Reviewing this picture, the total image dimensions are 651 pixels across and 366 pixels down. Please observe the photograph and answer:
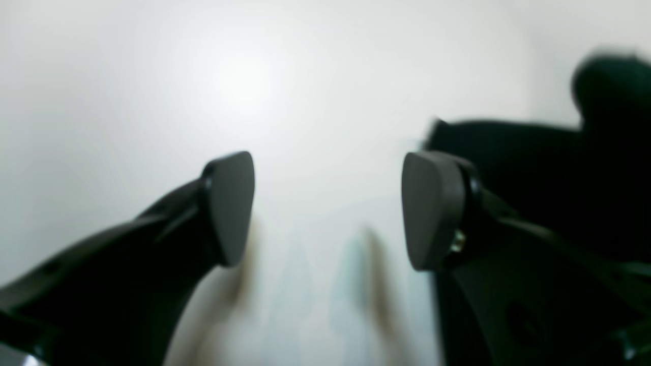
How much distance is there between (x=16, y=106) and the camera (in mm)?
129

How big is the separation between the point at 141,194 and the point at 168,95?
0.05 m

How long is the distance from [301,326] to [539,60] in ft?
0.78

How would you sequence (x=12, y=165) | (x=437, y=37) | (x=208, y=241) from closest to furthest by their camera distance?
(x=208, y=241), (x=12, y=165), (x=437, y=37)

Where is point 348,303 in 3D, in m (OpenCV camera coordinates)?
(0.010, 0.066, 0.155)

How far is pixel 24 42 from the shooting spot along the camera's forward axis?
131 mm

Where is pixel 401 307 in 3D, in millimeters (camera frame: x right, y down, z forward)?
(41, 71, 161)

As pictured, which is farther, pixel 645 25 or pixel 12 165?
pixel 645 25

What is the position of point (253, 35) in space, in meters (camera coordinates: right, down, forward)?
(-0.043, -0.084, 0.153)

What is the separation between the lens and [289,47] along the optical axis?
0.513 feet

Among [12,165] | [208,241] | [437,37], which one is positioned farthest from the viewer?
[437,37]

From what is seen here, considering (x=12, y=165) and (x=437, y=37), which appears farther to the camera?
(x=437, y=37)

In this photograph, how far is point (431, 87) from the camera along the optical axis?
0.17m

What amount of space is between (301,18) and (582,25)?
214 millimetres

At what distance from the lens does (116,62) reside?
139 millimetres

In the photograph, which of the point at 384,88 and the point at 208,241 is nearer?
the point at 208,241

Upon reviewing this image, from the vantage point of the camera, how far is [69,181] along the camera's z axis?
0.434 ft

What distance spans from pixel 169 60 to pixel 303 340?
0.17 metres

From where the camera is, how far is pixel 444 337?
166 millimetres

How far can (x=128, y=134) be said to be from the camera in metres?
0.14

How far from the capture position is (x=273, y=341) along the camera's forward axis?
0.15 metres

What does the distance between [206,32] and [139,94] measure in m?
0.05

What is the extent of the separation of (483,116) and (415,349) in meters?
0.15
